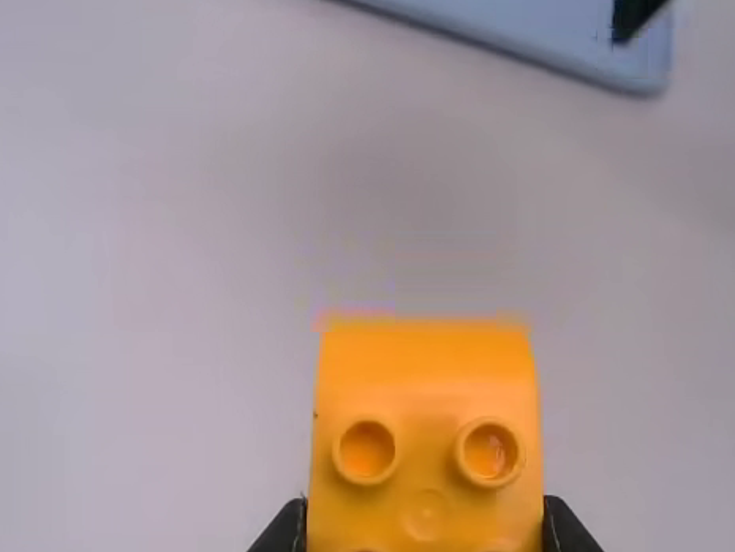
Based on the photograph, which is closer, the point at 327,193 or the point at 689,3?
the point at 327,193

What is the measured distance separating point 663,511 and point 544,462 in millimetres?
55

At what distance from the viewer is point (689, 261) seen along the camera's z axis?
1.137ft

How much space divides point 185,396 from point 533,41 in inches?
13.82

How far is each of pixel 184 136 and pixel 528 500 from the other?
323 millimetres

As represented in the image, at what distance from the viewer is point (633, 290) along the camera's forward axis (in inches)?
12.91

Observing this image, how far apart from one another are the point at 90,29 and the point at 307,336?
0.265m

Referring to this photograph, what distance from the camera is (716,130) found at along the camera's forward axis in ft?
1.414

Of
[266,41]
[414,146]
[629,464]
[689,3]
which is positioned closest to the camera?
[629,464]

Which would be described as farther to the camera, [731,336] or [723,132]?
[723,132]

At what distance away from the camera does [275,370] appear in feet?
0.895

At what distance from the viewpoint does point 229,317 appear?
287mm

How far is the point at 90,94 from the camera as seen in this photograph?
1.217 feet

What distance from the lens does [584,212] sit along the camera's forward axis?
1.183 ft

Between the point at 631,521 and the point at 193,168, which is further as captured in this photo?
the point at 193,168

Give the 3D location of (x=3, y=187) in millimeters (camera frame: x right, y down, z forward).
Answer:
(-180, -43, 320)

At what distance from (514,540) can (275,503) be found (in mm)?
176

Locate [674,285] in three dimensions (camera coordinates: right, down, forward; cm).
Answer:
(17.1, 0.5, 33.4)

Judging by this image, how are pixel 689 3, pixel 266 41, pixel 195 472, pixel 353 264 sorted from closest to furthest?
pixel 195 472 < pixel 353 264 < pixel 266 41 < pixel 689 3

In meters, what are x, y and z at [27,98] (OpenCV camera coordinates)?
(-0.190, -0.098, 0.362)

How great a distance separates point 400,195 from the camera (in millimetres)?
350

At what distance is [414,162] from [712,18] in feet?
1.170

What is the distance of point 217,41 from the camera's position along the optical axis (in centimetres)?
41.8
